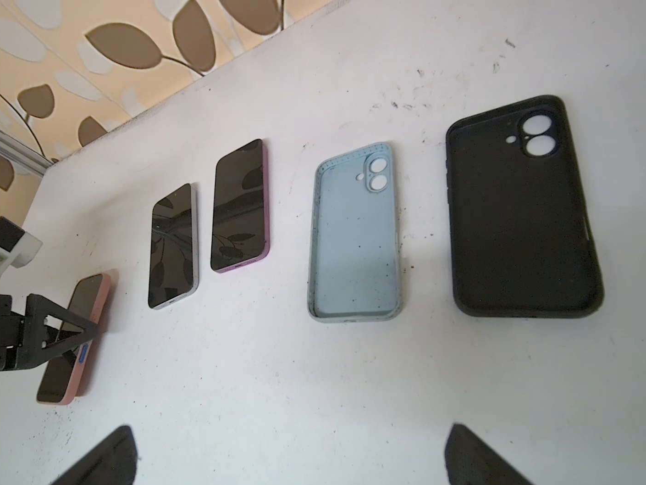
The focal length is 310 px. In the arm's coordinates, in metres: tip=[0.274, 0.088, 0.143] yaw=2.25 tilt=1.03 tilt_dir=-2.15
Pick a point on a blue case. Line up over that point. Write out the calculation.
Blue case: at (356, 243)
Spot straight below the gripper: (382, 442)
Error right in the image ~ -0.001 m
Error up in the image ~ 0.139 m
Image right, in the arm's axes = (cos(yaw), sin(yaw)) = (cos(2.25), sin(2.25)) = (-0.628, 0.778)
Image up, in the arm's axes = (-sin(yaw), cos(yaw)) = (-0.778, -0.628)
Move = error right * image right + error up * image up = -0.001 * (-0.628, 0.778) + 0.139 * (-0.778, -0.628) = (-0.108, -0.088) m
New position = tip + move = (0.274, 0.088) + (-0.108, -0.088) = (0.166, 0.000) m
Length of the move = sqrt((-0.108)**2 + (-0.088)**2) = 0.139 m
Lined up before moving (within 0.02 m)? 0.139 >= 0.02, so no
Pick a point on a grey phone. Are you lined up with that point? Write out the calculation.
Grey phone: at (172, 246)
Spot straight below the gripper: (382, 442)
Error right in the image ~ -0.220 m
Error up in the image ~ 0.198 m
Image right, in the arm's axes = (cos(yaw), sin(yaw)) = (cos(2.25), sin(2.25)) = (-0.628, 0.778)
Image up, in the arm's axes = (-sin(yaw), cos(yaw)) = (-0.778, -0.628)
Move = error right * image right + error up * image up = -0.220 * (-0.628, 0.778) + 0.198 * (-0.778, -0.628) = (-0.016, -0.296) m
New position = tip + move = (0.274, 0.088) + (-0.016, -0.296) = (0.258, -0.208) m
Length of the move = sqrt((-0.016)**2 + (-0.296)**2) = 0.296 m
Lined up (within 0.02 m)? 0.296 >= 0.02, so no
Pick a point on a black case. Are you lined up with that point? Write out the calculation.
Black case: at (523, 210)
Spot straight below the gripper: (382, 442)
Error right in the image ~ 0.114 m
Error up in the image ~ 0.128 m
Image right, in the arm's axes = (cos(yaw), sin(yaw)) = (cos(2.25), sin(2.25)) = (-0.628, 0.778)
Image up, in the arm's axes = (-sin(yaw), cos(yaw)) = (-0.778, -0.628)
Move = error right * image right + error up * image up = 0.114 * (-0.628, 0.778) + 0.128 * (-0.778, -0.628) = (-0.171, 0.008) m
New position = tip + move = (0.274, 0.088) + (-0.171, 0.008) = (0.103, 0.096) m
Length of the move = sqrt((-0.171)**2 + 0.008**2) = 0.171 m
Lined up (within 0.02 m)? 0.171 >= 0.02, so no
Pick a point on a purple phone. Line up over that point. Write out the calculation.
Purple phone: at (241, 204)
Spot straight below the gripper: (382, 442)
Error right in the image ~ -0.118 m
Error up in the image ~ 0.216 m
Image right, in the arm's axes = (cos(yaw), sin(yaw)) = (cos(2.25), sin(2.25)) = (-0.628, 0.778)
Image up, in the arm's axes = (-sin(yaw), cos(yaw)) = (-0.778, -0.628)
Move = error right * image right + error up * image up = -0.118 * (-0.628, 0.778) + 0.216 * (-0.778, -0.628) = (-0.094, -0.227) m
New position = tip + move = (0.274, 0.088) + (-0.094, -0.227) = (0.180, -0.139) m
Length of the move = sqrt((-0.094)**2 + (-0.227)**2) = 0.246 m
Lined up before moving (within 0.02 m)? 0.246 >= 0.02, so no
